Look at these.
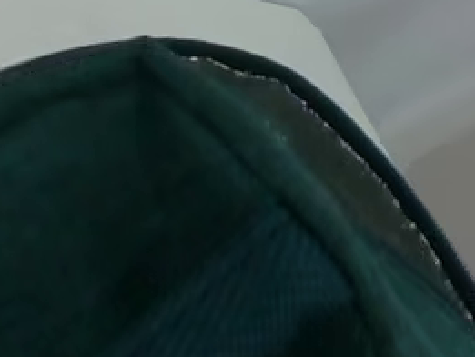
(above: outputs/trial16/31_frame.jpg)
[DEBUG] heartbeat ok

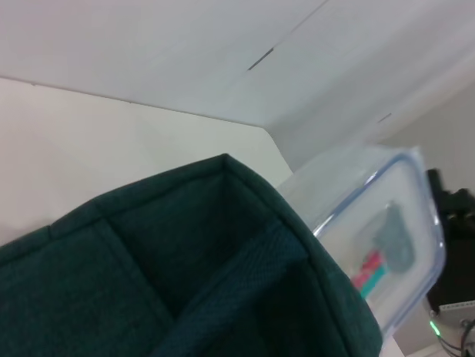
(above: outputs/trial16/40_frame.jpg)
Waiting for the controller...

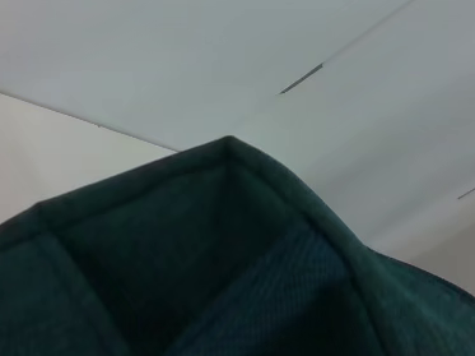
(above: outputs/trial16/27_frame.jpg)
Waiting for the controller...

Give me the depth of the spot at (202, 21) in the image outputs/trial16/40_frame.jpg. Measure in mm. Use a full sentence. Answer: From where the picture was taken, the spot at (202, 21) in the image outputs/trial16/40_frame.jpg is about 473 mm away.
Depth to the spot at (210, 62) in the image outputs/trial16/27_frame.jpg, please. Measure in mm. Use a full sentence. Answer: The range from the camera to the spot at (210, 62) in the image outputs/trial16/27_frame.jpg is 556 mm.
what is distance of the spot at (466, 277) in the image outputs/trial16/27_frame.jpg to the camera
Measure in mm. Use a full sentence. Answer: The depth of the spot at (466, 277) in the image outputs/trial16/27_frame.jpg is 1561 mm.
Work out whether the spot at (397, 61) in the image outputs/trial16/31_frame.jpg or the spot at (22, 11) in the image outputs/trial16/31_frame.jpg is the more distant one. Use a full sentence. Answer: Depth comparison of the spot at (397, 61) in the image outputs/trial16/31_frame.jpg and the spot at (22, 11) in the image outputs/trial16/31_frame.jpg: the farther is the spot at (397, 61) in the image outputs/trial16/31_frame.jpg.
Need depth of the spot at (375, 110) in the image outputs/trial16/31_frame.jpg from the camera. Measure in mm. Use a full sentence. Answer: The camera is separated from the spot at (375, 110) in the image outputs/trial16/31_frame.jpg by 1285 mm.
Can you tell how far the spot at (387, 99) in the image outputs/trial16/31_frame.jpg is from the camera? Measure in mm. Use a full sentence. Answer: The spot at (387, 99) in the image outputs/trial16/31_frame.jpg sits 1259 mm from the camera.
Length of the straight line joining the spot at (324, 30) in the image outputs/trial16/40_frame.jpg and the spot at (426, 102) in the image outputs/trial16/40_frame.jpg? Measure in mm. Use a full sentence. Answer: The segment joining the spot at (324, 30) in the image outputs/trial16/40_frame.jpg and the spot at (426, 102) in the image outputs/trial16/40_frame.jpg has a length of 832 mm.
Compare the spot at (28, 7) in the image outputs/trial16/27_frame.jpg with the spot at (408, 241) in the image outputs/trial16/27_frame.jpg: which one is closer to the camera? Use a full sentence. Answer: Between the spot at (408, 241) in the image outputs/trial16/27_frame.jpg and the spot at (28, 7) in the image outputs/trial16/27_frame.jpg, the nearer to the camera turns out to be the spot at (28, 7) in the image outputs/trial16/27_frame.jpg.
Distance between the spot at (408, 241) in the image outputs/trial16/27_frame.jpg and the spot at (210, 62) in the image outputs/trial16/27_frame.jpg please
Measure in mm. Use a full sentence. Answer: Measured point to point, the spot at (408, 241) in the image outputs/trial16/27_frame.jpg and the spot at (210, 62) in the image outputs/trial16/27_frame.jpg are 958 mm apart.
